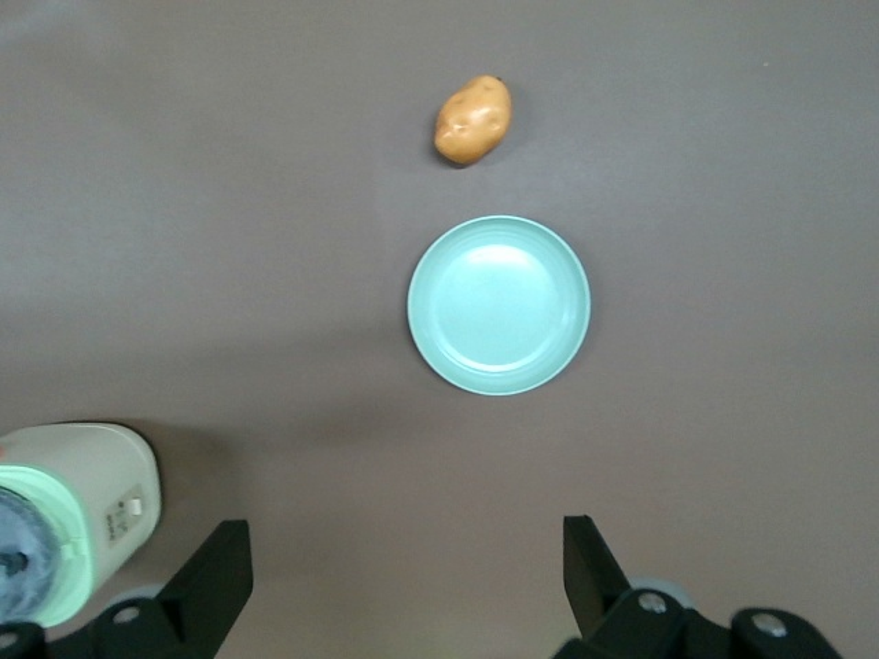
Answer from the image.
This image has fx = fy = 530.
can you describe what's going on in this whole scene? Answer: a potato and an empty round turquoise plate are sitting on a plain grey surface. a white appliance with a mint green rim and a see-through lid is at the lower left, partly out of view. the two black fingers of a gripper show along the bottom edge.
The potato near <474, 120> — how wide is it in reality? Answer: 0.091 metres
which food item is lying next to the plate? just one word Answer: potato
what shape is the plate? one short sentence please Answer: the plate is round.
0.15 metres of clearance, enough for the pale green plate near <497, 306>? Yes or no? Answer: no
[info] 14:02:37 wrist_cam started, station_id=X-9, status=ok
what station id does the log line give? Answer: station id X-9
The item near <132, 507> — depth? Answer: 0.562 metres
